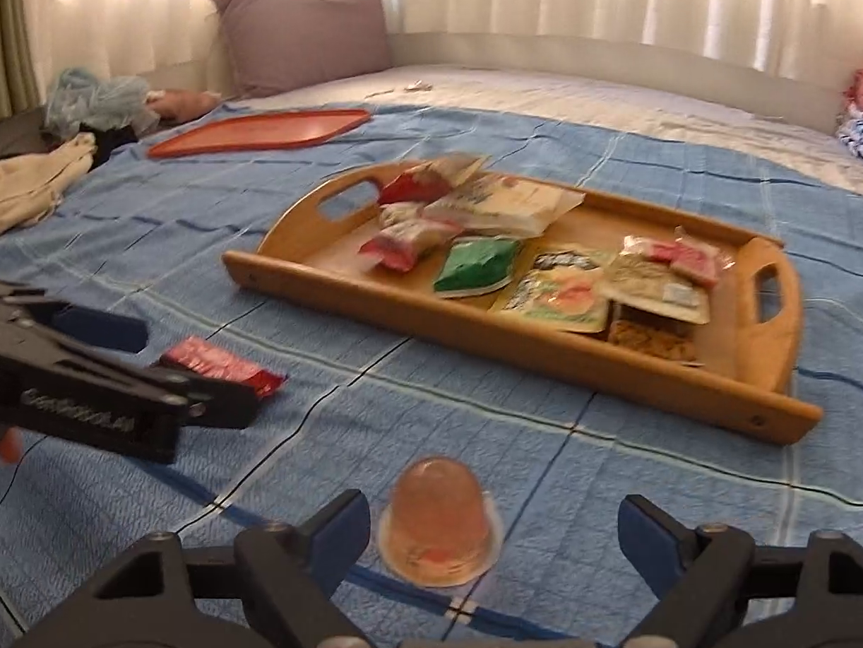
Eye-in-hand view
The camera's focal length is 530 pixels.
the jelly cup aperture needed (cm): 4.3
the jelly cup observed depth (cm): 17.1
